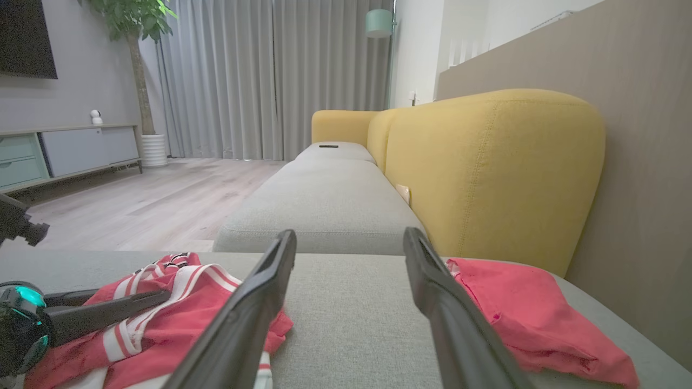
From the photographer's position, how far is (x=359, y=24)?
10.755 ft

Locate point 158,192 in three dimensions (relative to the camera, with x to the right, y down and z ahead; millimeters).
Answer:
(-1511, -191, 2111)

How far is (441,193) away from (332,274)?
1.370 ft

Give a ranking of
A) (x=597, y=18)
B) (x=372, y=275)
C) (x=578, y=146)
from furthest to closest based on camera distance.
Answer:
(x=597, y=18) > (x=578, y=146) > (x=372, y=275)

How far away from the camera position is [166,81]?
3.434 meters

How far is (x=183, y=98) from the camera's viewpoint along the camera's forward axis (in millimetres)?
3512

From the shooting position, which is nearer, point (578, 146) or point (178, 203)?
point (578, 146)

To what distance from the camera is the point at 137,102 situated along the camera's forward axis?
10.005 feet

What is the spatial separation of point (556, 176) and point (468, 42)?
147.4 cm

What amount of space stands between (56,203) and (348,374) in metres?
2.562

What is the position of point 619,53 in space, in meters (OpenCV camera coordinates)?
(0.577, -0.345, 0.524)

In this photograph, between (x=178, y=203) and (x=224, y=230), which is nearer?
(x=224, y=230)

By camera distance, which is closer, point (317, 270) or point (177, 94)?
point (317, 270)

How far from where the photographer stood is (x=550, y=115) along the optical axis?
1.690 feet

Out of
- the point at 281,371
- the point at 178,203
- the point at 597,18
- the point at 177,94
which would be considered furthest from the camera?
the point at 177,94

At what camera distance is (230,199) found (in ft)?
6.494

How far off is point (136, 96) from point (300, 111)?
75.68 inches

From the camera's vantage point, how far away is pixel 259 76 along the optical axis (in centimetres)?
345.5

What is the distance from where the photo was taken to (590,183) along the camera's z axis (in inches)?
21.59

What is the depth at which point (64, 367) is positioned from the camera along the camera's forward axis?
0.550 feet

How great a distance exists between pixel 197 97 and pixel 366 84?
7.422ft

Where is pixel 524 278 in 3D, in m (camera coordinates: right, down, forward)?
(0.212, 0.074, 0.312)

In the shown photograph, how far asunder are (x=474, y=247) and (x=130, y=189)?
2631 millimetres
